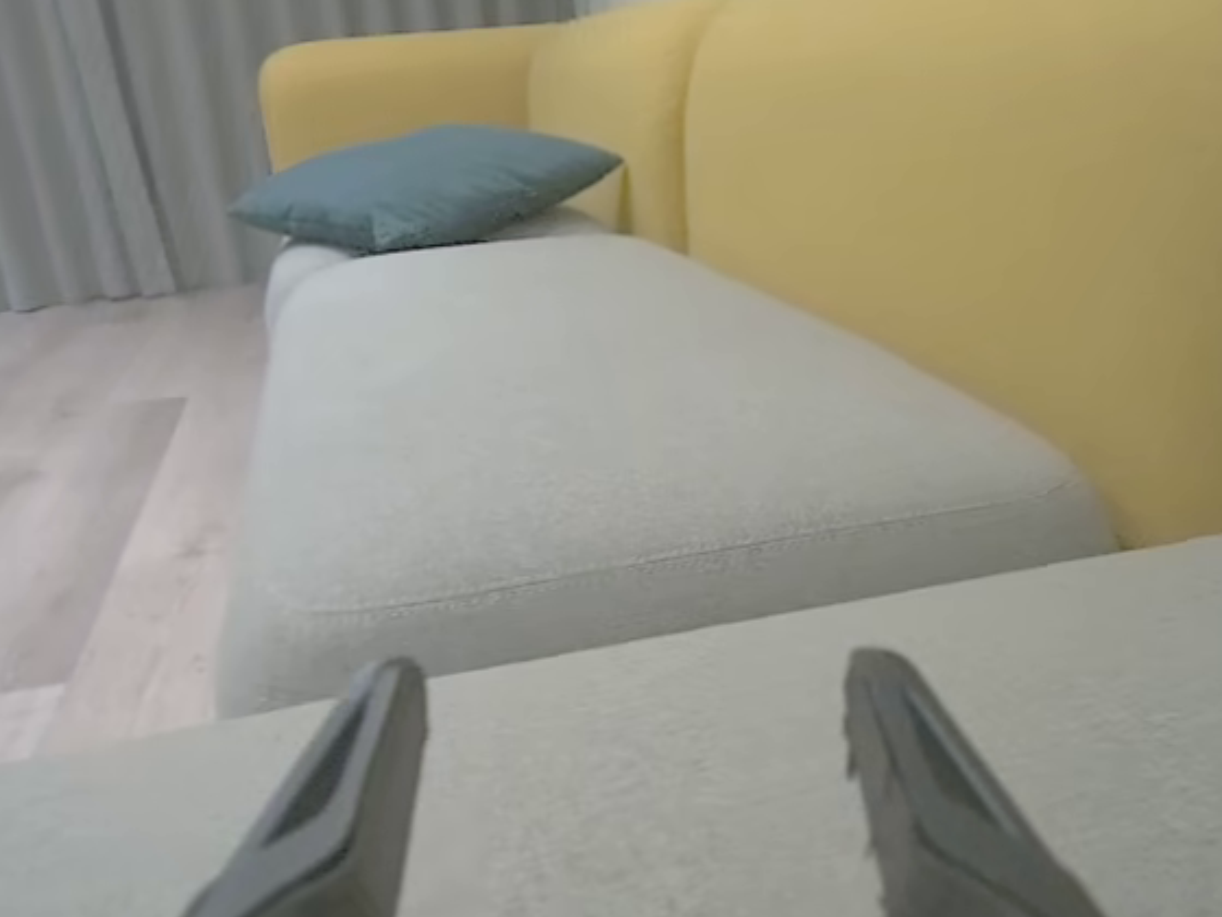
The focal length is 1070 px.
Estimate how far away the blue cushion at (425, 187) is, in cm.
174.9
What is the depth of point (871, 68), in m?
0.986
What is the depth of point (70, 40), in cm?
306.0
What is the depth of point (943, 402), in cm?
78.1
